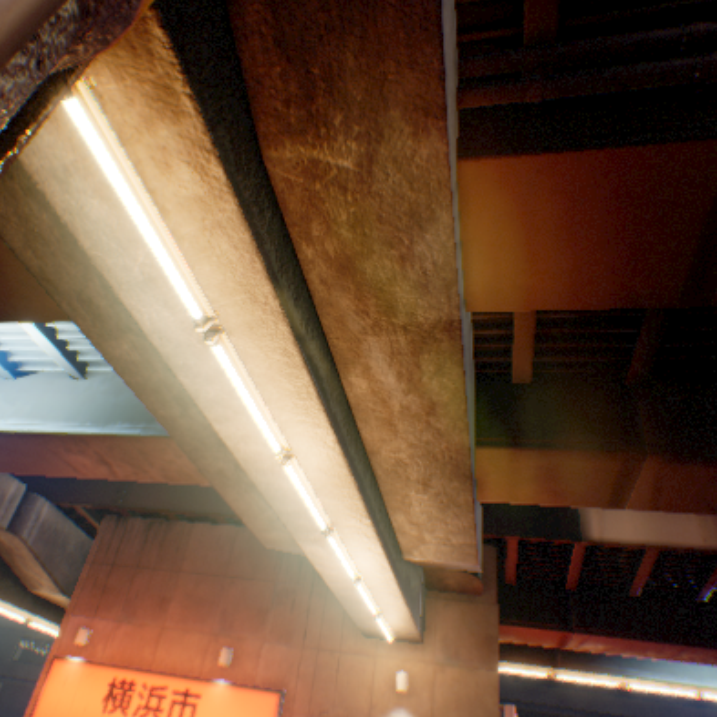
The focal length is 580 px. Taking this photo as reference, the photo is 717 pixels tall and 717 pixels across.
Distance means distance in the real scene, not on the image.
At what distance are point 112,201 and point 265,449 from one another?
3.87 metres

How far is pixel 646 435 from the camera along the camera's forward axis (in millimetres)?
9164

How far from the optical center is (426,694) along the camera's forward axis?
47.2ft

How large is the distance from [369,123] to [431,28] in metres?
0.74

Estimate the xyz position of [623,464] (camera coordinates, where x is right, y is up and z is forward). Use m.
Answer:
(4.08, -1.62, 9.36)

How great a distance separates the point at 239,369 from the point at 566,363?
6.37 meters

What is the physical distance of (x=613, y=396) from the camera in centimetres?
964

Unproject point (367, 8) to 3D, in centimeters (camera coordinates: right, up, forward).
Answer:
(5, 228, 372)

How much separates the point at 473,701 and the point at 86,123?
14.9 meters

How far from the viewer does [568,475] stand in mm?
9889

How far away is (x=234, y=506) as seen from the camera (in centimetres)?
1079

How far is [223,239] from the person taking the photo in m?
4.38

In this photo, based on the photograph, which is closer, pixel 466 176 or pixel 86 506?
pixel 466 176

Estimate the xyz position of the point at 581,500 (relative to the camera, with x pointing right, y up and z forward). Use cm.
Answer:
(389, -249, 1060)

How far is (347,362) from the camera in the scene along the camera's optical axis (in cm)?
658

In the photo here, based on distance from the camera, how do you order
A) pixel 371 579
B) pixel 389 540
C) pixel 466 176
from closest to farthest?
pixel 466 176, pixel 389 540, pixel 371 579

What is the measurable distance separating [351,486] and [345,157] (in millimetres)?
4684

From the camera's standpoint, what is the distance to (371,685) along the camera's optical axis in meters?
14.7

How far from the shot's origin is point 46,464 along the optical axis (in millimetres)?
12707

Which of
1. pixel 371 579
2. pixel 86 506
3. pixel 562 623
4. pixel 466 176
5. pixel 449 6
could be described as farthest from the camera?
pixel 86 506

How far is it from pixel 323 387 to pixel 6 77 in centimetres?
517

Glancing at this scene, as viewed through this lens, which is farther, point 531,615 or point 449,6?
point 531,615

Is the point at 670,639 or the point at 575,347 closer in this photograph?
the point at 575,347
